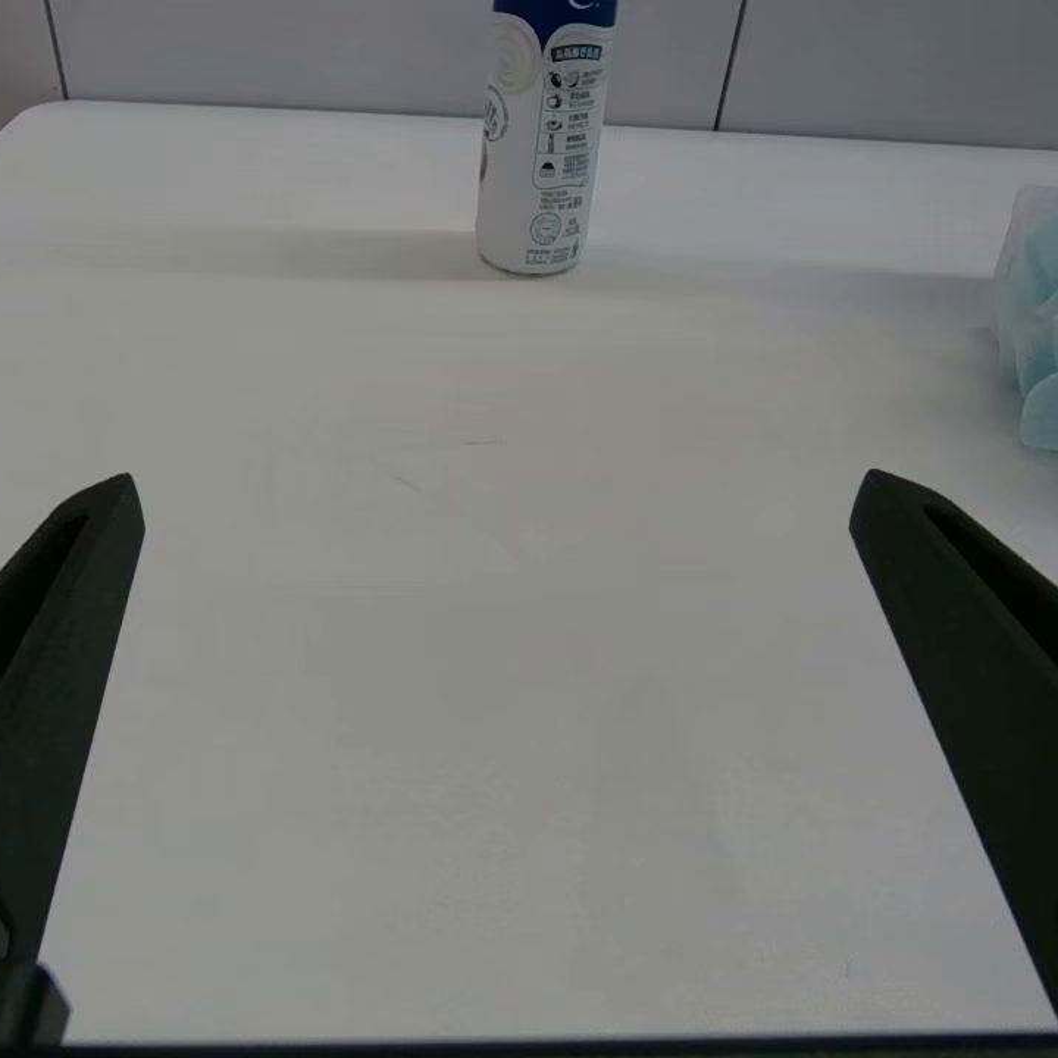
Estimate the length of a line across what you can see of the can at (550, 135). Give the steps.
Real span ≈ 5.2 cm
Endpoints: (483, 129), (600, 140)
Apparent span = sqrt((600 - 483)^2 + (140 - 129)^2) = 118 px
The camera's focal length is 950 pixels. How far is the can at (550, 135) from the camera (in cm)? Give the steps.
Distance = focal length * real span / apparent span = 950 * 5.2 / 118 = 41.9 cm
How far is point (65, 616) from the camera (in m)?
0.10
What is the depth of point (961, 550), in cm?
10.4
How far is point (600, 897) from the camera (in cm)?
20.8
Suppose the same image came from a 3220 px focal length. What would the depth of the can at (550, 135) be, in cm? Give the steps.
Distance = focal length * real span / apparent span = 3220 * 5.2 / 118 = 141.9 cm
